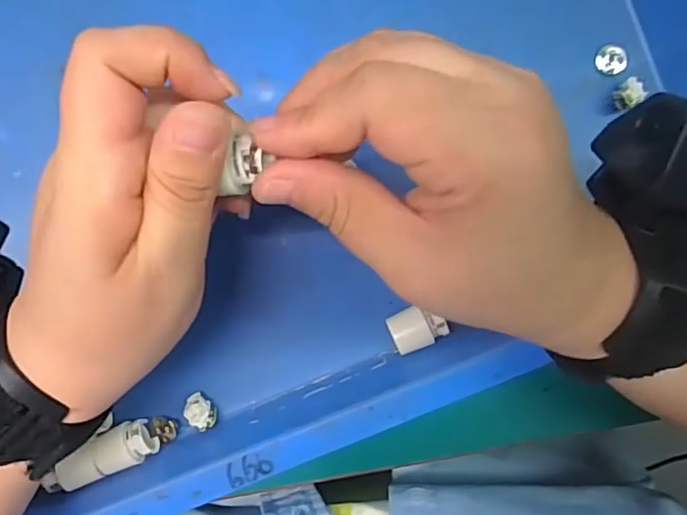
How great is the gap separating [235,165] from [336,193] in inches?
1.27

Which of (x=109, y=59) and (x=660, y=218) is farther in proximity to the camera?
(x=660, y=218)

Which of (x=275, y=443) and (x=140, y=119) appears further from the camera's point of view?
(x=275, y=443)

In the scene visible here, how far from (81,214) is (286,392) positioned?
0.548 feet

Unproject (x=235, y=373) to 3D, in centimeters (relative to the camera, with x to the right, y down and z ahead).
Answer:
(-5.8, 6.2, 29.8)

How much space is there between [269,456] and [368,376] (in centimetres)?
6.1

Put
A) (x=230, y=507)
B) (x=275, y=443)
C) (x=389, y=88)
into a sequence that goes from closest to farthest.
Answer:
1. (x=389, y=88)
2. (x=275, y=443)
3. (x=230, y=507)

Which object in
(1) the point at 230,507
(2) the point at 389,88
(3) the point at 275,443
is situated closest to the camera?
(2) the point at 389,88

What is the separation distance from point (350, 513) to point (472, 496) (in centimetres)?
5.6

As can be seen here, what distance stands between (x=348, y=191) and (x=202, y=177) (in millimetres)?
42

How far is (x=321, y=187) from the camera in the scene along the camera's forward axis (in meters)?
0.17

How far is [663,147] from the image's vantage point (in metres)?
0.18

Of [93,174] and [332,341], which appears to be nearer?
[93,174]

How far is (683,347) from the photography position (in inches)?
7.76

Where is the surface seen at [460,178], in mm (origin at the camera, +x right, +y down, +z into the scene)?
(30, -20, 148)

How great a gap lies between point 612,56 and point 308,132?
0.711 ft

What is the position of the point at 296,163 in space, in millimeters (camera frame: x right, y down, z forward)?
(-14, -28, 168)

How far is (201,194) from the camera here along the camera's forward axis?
0.16 meters

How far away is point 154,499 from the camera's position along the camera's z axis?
0.833 ft

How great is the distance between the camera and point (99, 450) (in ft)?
0.89

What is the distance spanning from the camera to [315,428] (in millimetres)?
260

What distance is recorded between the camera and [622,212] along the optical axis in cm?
19.7

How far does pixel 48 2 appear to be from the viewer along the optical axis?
1.030ft
